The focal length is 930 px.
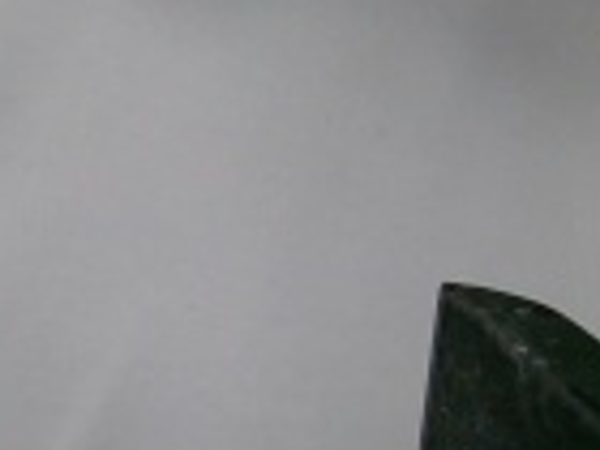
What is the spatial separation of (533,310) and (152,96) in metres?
0.14

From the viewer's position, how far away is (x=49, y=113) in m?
0.21

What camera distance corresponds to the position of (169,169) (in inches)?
8.50

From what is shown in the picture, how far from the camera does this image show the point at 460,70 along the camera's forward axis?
26.4 centimetres

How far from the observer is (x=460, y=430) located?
103mm

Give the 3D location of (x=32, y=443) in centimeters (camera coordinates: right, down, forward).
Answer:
(-5.1, 4.2, 17.0)

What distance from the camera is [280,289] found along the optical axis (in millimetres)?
210

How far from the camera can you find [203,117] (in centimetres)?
22.7

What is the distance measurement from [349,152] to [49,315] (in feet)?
0.29

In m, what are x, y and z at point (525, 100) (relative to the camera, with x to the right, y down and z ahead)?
(0.057, -0.031, 0.267)

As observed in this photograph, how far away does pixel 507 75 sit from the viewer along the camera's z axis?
270 millimetres

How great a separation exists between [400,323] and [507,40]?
99mm

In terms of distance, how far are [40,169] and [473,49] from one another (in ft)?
0.41

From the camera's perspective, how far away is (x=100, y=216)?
20.3 centimetres

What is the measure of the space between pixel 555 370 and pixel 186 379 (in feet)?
0.37

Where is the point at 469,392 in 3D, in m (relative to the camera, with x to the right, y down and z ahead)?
(0.017, 0.018, 0.102)

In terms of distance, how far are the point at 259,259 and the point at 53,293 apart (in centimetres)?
4.8

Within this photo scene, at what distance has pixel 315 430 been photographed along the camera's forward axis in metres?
0.19
